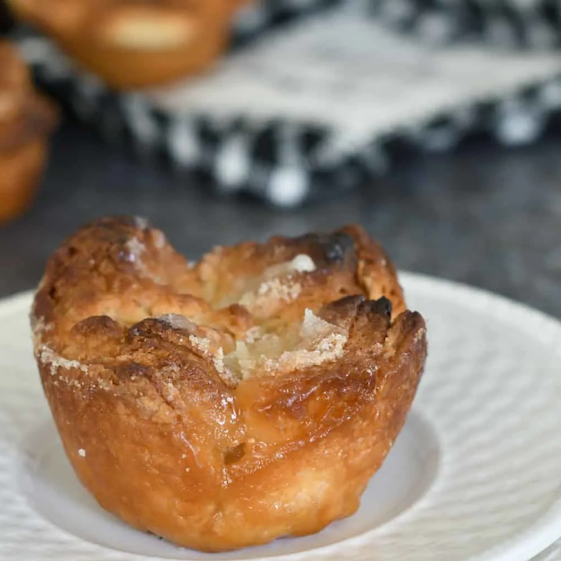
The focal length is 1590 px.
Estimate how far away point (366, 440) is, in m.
0.326
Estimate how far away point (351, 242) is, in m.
0.360
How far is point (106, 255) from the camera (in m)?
0.354
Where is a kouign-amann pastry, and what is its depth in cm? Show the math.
Location: (225, 377)
Edges: (36, 358), (412, 396)
Span in pixels = sqrt((412 - 36)^2 + (396 - 358)^2) = 378 px
True span ≈ 7.7 cm
Depth = focal length * true span / span in pixels = 1590 * 7.7 / 378 = 32.4 cm
